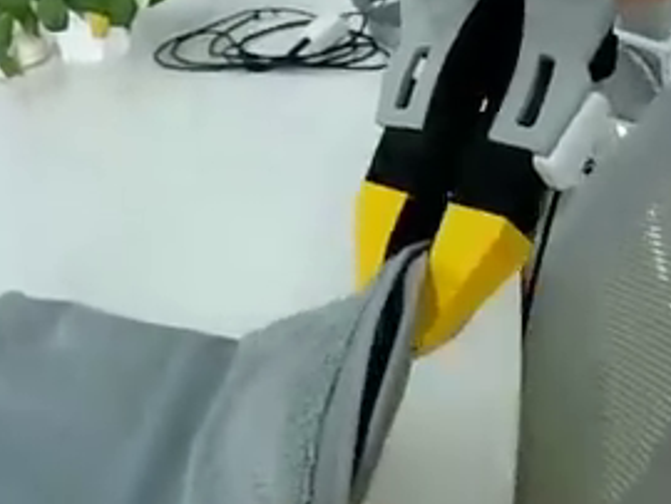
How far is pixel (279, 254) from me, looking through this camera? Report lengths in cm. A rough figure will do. 38 centimeters
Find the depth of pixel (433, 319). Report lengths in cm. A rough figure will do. 15 centimeters
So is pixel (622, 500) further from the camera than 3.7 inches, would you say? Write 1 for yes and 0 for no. 1
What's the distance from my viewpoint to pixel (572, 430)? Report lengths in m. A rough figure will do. 0.24 meters
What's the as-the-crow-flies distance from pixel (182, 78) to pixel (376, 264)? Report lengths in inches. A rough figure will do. 21 inches
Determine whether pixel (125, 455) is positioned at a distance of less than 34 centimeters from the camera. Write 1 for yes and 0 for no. 1
